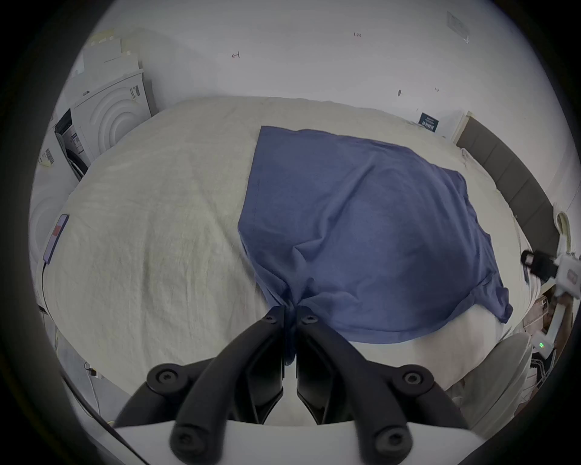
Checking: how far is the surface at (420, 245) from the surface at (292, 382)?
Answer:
~11.0 inches
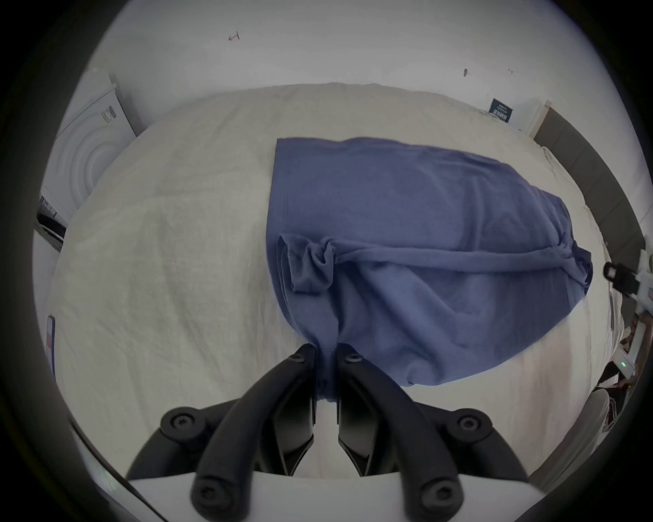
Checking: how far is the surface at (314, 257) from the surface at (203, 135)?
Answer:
~15.3 inches
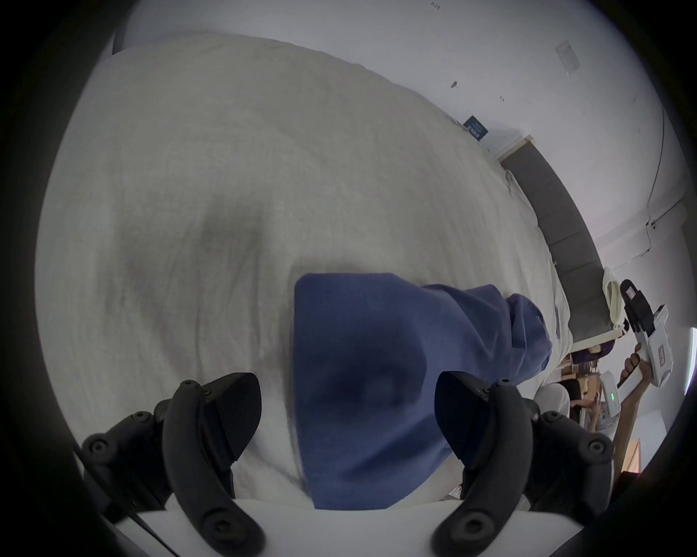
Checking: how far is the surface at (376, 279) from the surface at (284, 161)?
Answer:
~4.9 inches
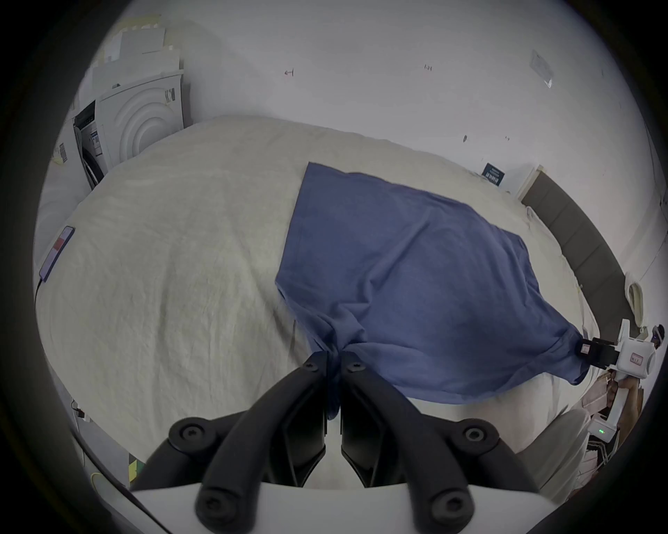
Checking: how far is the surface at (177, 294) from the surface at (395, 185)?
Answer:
~19.5 inches
